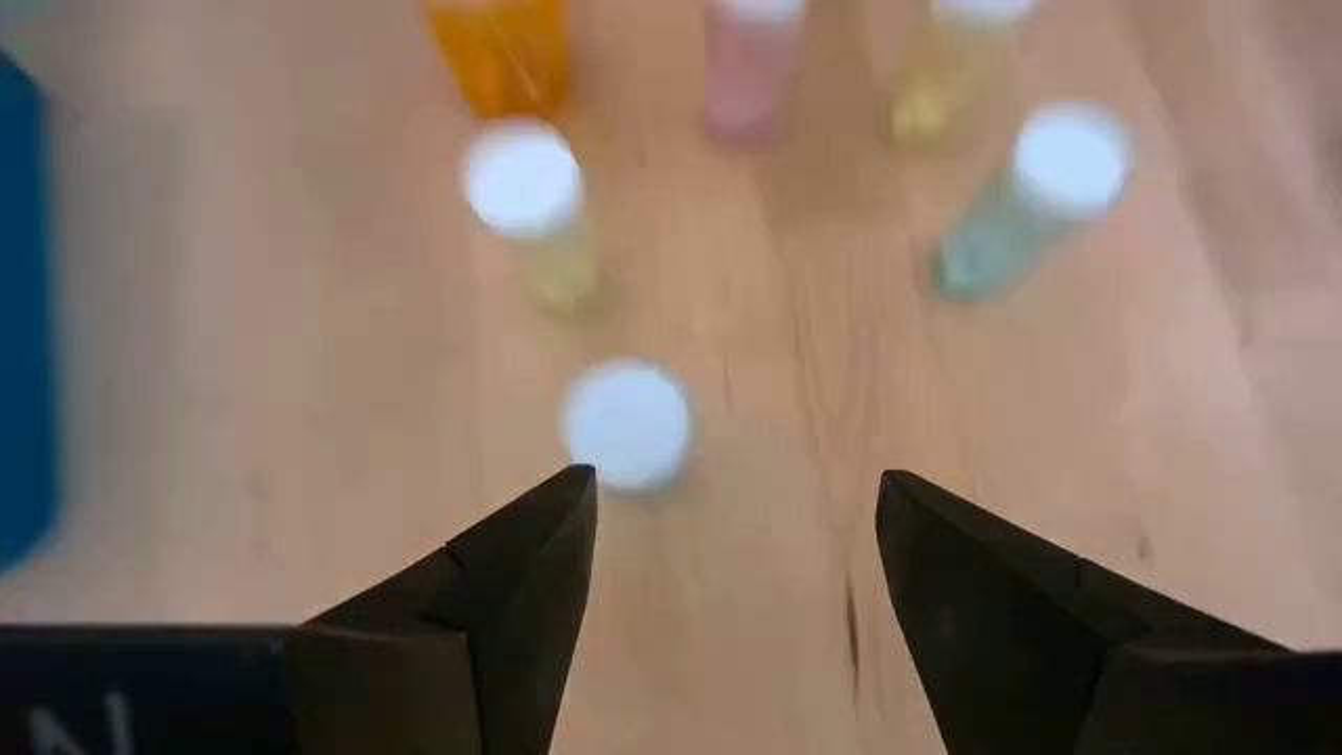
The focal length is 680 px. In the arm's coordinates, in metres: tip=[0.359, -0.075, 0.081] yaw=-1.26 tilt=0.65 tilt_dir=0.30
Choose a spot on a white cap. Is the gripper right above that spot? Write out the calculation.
White cap: at (625, 410)
Spot straight below the gripper: (712, 542)
Gap right in the picture ≈ -0.020 m
Gap up in the picture ≈ 0.022 m
Picture right, in the arm's axes = (cos(yaw), sin(yaw)) = (cos(-1.26), sin(-1.26)) = (0.306, -0.952)
Picture up, in the arm's axes = (-sin(yaw), cos(yaw)) = (0.952, 0.306)
Move = gap right * picture right + gap up * picture up = -0.020 * (0.306, -0.952) + 0.022 * (0.952, 0.306) = (0.015, 0.026) m
Goal = tip + move = (0.359, -0.075) + (0.015, 0.026) = (0.374, -0.049) m
Length of the move = sqrt(0.015^2 + 0.026^2) = 0.030 m
Lined up (within 0.02 m)? 0.030 >= 0.02, so no
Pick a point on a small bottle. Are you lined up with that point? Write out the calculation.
Small bottle: at (525, 175)
Spot straight below the gripper: (712, 542)
Gap right in the picture ≈ -0.043 m
Gap up in the picture ≈ 0.076 m
Picture right, in the arm's axes = (cos(yaw), sin(yaw)) = (cos(-1.26), sin(-1.26)) = (0.306, -0.952)
Picture up, in the arm's axes = (-sin(yaw), cos(yaw)) = (0.952, 0.306)
Move = gap right * picture right + gap up * picture up = -0.043 * (0.306, -0.952) + 0.076 * (0.952, 0.306) = (0.059, 0.064) m
Goal = tip + move = (0.359, -0.075) + (0.059, 0.064) = (0.418, -0.011) m
Length of the move = sqrt(0.059^2 + 0.064^2) = 0.087 m
Lined up (within 0.02 m)? 0.087 >= 0.02, so no
